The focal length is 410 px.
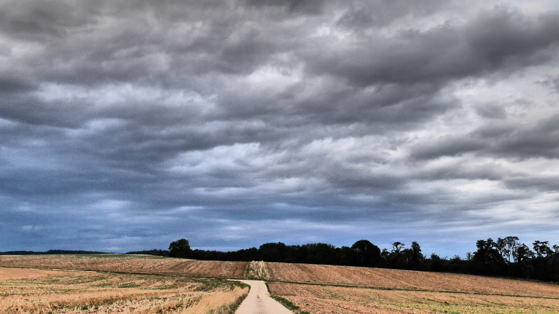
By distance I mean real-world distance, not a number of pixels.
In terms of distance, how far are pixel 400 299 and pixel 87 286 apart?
131 feet

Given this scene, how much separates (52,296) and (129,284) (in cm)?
2693

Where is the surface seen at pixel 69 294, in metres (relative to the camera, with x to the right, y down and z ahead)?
(-18.90, 12.41, 37.73)

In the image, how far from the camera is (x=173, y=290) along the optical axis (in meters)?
50.8

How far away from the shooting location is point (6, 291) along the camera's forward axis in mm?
39033

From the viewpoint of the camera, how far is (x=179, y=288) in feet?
184

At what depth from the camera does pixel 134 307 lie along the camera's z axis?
28.4 meters

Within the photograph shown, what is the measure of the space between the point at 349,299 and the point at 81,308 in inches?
1184

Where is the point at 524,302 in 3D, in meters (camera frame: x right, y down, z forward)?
(34.94, 20.73, 58.83)

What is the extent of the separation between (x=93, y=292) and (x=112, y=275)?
1526 inches

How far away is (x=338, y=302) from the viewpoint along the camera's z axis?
4231 cm

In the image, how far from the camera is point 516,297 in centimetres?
6925

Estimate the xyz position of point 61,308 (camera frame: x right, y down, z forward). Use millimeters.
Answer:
(-14370, 10013, 27695)

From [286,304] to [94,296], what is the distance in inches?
653

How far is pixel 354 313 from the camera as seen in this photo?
1187 inches

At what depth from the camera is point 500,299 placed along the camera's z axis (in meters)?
62.8

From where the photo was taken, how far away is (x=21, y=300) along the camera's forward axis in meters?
30.1
